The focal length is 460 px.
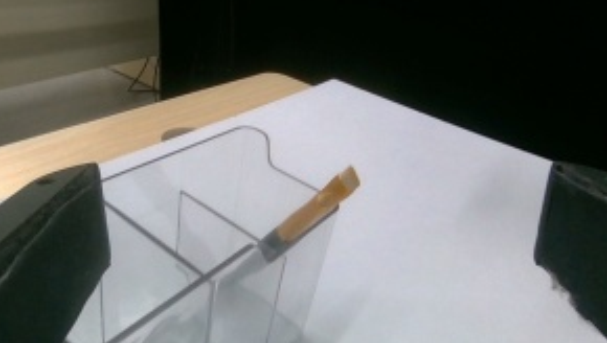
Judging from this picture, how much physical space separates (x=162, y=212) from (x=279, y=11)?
1255 mm

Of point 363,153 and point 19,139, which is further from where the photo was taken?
point 19,139

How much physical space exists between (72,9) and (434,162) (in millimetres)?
1386

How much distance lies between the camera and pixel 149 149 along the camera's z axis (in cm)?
37.8

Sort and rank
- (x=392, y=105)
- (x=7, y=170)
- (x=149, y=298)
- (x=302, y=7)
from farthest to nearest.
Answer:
1. (x=302, y=7)
2. (x=392, y=105)
3. (x=7, y=170)
4. (x=149, y=298)

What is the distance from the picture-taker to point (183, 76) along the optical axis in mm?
1447

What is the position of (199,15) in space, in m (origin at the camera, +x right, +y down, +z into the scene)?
(-0.318, -0.478, 1.355)

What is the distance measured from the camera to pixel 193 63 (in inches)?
56.93

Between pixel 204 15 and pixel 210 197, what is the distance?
1.279m

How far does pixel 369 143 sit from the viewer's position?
0.465m

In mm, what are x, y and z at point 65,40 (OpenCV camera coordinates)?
(-781, -429, 1426)

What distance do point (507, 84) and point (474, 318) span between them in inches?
35.03

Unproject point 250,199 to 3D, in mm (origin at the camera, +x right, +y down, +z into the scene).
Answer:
(-28, 14, 234)

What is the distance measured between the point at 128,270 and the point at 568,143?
106.8cm

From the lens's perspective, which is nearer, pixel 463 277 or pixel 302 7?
pixel 463 277

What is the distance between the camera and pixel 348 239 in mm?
326

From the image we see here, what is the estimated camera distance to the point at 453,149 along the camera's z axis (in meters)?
0.488

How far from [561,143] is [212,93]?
82.0 centimetres

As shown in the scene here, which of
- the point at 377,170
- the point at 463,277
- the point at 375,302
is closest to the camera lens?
the point at 375,302

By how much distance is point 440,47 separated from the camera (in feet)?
3.618

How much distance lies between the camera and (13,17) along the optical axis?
1258 millimetres

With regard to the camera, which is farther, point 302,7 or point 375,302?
point 302,7

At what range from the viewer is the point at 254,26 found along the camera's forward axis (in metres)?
1.416
